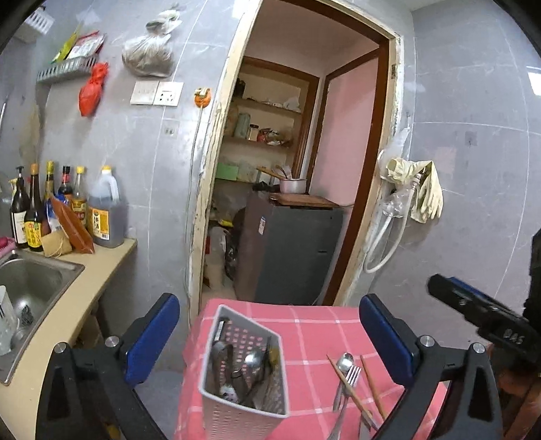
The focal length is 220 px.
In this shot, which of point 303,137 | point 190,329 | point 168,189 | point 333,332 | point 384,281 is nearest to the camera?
point 333,332

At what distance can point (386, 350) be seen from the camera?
0.075 m

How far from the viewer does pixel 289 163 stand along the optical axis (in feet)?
6.878

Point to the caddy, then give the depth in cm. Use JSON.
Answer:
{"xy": [243, 368], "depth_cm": 20.1}

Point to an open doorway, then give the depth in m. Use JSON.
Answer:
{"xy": [308, 163], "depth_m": 1.965}

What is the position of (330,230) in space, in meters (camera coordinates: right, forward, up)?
(0.372, 1.319, -0.065)

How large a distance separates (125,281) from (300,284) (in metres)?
1.040

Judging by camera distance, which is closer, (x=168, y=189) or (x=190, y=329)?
(x=168, y=189)

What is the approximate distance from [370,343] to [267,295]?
96.7 cm

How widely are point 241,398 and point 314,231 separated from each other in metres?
1.143

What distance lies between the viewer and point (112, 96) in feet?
1.631

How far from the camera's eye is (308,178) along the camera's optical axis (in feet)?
6.400

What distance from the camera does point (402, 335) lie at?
0.230 ft

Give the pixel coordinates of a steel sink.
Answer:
(33,280)

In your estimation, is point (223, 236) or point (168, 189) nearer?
point (168, 189)

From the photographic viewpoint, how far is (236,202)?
2.008 meters

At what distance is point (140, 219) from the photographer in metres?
0.646

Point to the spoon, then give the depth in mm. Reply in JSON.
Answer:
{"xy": [344, 364], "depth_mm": 325}

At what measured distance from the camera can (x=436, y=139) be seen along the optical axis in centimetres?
68.0

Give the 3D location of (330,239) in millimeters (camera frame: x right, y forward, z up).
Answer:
(383, 1340, -122)

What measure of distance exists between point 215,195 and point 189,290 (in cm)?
133.9
